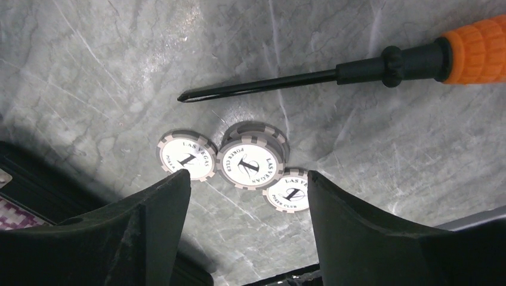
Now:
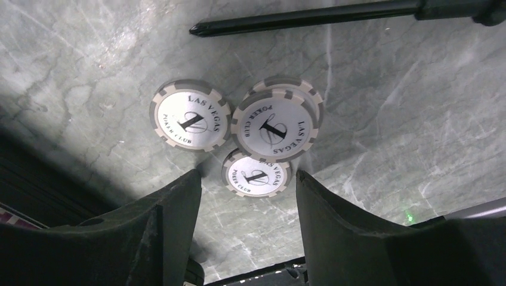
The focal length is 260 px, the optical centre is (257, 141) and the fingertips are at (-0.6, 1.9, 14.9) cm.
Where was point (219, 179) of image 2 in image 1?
[216, 202]
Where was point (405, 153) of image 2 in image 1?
[366, 178]
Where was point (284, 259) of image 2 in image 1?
[283, 270]
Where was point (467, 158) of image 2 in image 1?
[424, 181]
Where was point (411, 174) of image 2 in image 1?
[377, 195]
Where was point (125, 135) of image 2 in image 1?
[140, 170]
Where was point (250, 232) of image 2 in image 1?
[249, 246]
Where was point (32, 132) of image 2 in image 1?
[76, 170]
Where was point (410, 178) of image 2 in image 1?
[378, 199]
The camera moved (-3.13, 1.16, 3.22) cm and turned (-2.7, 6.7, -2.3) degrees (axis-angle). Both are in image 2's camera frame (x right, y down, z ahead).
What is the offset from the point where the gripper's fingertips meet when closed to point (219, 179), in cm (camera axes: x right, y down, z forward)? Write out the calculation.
Match in image 1: (216, 202)
Lens distortion: small
Corrected for the turn = (216, 202) rotated by (2.7, -6.7, 2.3) degrees = (182, 188)
Parallax in x = 182 - 219 = -37 px
Pixels from centre = 182 - 257 = -75 px
Depth = (focal length * move right - pixels from centre * move ahead) / parallax = (260 * (-3.13) - (-75) * 3.22) / (-37) = (-813.8 - (-241.5)) / (-37) = -572.3 / (-37) = 15.5 cm
Right of the camera = (x - centre x) * depth / focal length = (219 - 257) * 15.5 / 260 = -2.3 cm
Down from the camera = (y - centre y) * depth / focal length = (179 - 141) * 15.5 / 260 = 2.3 cm
Offset = (right, down, depth) - fingertips = (-2.3, 2.3, 15.5) - (-0.6, 1.9, 14.9) = (-1.7, 0.4, 0.6) cm
Between the fingers? yes
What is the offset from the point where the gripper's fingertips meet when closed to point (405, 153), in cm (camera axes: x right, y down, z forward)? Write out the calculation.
Match in image 1: (366, 178)
Lens distortion: small
Corrected for the turn = (366, 178) rotated by (2.7, -6.7, 2.3) degrees = (330, 168)
Parallax in x = 330 - 405 = -75 px
Pixels from centre = 330 - 257 = 73 px
Depth = (focal length * move right - pixels from centre * move ahead) / parallax = (260 * (-3.13) - 73 * 3.22) / (-75) = (-813.8 - 235.06) / (-75) = -1048.86 / (-75) = 14.0 cm
Right of the camera = (x - centre x) * depth / focal length = (405 - 257) * 14.0 / 260 = 8.0 cm
Down from the camera = (y - centre y) * depth / focal length = (153 - 141) * 14.0 / 260 = 0.6 cm
Offset = (right, down, depth) - fingertips = (8.0, 0.6, 14.0) - (-0.6, 1.9, 14.9) = (8.6, -1.3, -0.9) cm
Between the fingers? no
